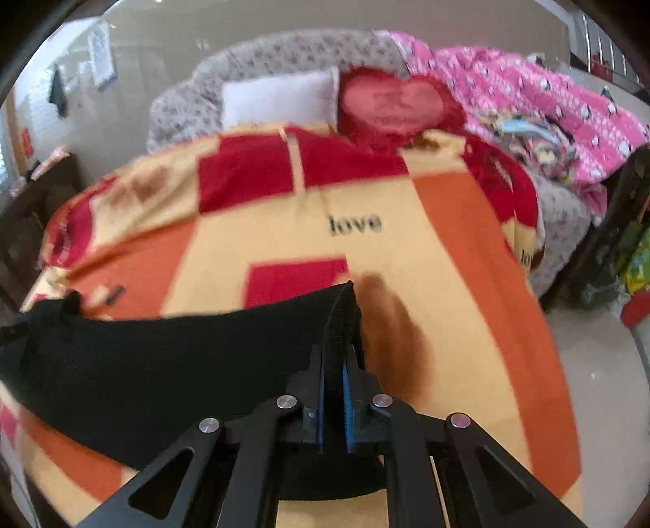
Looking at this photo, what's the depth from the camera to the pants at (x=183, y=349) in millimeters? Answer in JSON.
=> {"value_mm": 139}
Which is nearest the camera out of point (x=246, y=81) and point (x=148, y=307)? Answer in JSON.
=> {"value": "point (x=148, y=307)"}
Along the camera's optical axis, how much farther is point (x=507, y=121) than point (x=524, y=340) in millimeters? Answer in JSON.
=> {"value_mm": 320}
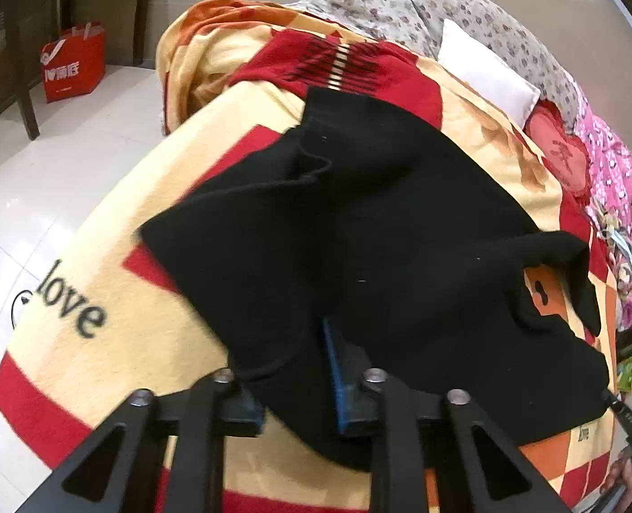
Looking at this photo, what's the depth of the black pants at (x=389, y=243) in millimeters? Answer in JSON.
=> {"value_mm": 164}
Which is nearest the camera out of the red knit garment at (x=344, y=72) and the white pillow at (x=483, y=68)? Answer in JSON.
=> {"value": "red knit garment"}
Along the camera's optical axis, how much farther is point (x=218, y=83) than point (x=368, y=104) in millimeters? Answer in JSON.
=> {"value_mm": 105}
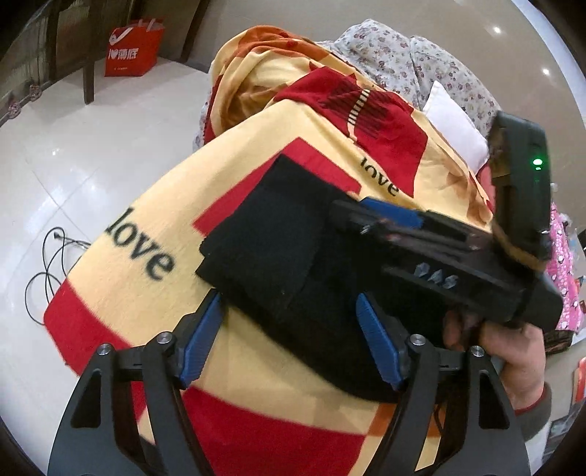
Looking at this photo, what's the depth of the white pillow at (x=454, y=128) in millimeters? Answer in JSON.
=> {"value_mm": 609}
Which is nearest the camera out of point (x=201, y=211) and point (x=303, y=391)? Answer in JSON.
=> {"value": "point (x=303, y=391)"}
